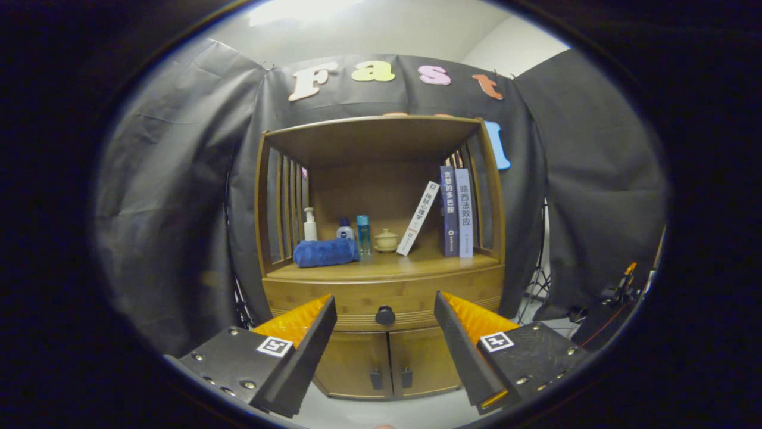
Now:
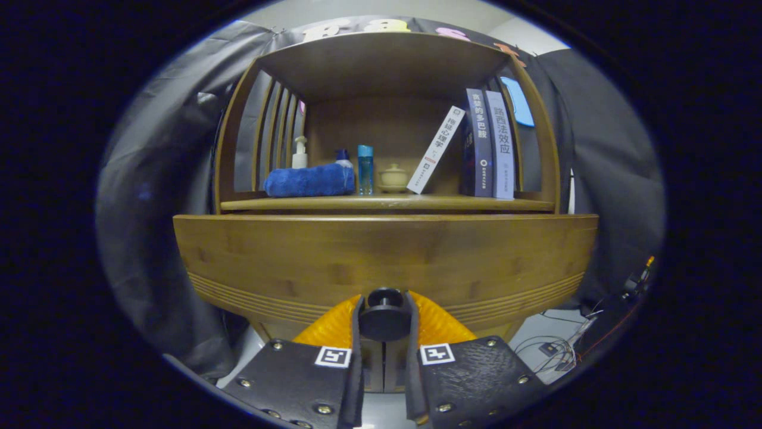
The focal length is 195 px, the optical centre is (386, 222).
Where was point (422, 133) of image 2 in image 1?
[407, 196]
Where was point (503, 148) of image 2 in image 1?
[465, 221]
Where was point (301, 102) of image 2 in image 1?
[303, 169]
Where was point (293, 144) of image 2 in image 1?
[303, 212]
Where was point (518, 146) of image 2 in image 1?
[480, 211]
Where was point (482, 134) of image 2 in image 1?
[450, 210]
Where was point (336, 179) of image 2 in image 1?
[346, 252]
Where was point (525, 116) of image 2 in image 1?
[499, 161]
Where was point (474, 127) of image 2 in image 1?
[444, 204]
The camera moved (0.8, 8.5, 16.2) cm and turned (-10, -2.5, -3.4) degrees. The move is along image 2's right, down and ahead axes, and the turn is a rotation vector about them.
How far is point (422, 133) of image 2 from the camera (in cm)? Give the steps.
Match in image 1: (407, 196)
Lens distortion: too large to triangulate
Estimated depth ≈ 55.1 cm
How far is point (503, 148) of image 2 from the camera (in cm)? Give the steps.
Match in image 1: (465, 221)
Lens distortion: too large to triangulate
Estimated depth ≈ 28.1 cm
